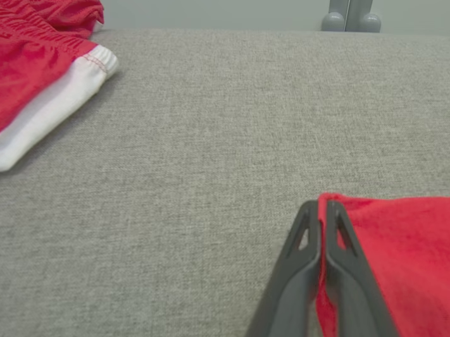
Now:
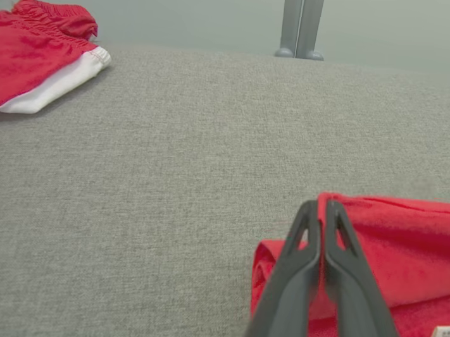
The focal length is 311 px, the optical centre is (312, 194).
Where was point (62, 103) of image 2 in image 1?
[49, 145]
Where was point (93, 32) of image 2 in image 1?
[98, 18]
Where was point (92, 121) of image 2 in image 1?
[93, 176]
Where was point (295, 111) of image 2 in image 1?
[396, 133]
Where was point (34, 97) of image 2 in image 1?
[3, 146]
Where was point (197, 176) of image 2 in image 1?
[262, 281]
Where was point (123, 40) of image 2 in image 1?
[144, 16]
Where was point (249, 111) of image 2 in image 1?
[327, 139]
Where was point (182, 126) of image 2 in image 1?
[229, 176]
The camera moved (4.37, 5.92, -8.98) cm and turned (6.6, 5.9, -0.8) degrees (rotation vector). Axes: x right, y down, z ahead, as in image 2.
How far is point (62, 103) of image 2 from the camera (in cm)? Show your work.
Match in image 1: (49, 145)
Lens distortion: too large to triangulate
Depth by eye ~ 22.8 cm
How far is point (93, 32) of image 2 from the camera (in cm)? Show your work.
Match in image 1: (98, 18)
Lens distortion: too large to triangulate
Depth by eye ~ 31.8 cm
